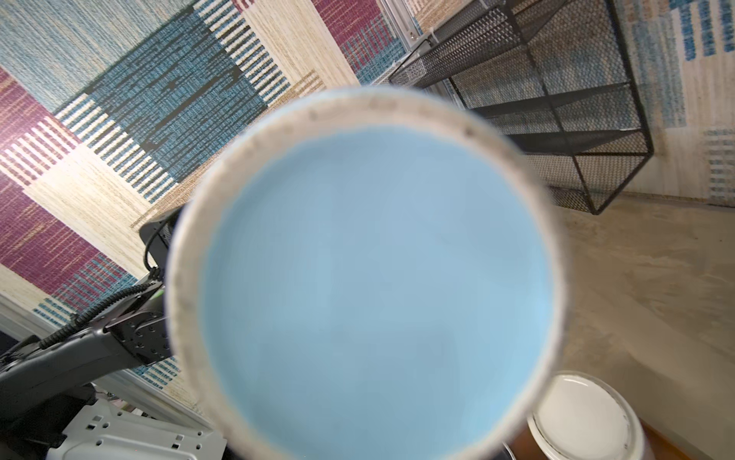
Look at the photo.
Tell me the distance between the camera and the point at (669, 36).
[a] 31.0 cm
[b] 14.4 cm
[a]
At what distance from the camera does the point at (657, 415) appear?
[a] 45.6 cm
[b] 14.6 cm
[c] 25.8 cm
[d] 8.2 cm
[c]
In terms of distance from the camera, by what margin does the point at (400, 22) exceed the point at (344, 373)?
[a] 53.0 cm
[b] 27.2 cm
[a]
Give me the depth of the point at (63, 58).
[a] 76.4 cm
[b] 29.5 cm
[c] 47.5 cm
[c]
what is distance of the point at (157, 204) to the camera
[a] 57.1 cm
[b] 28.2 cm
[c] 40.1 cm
[a]
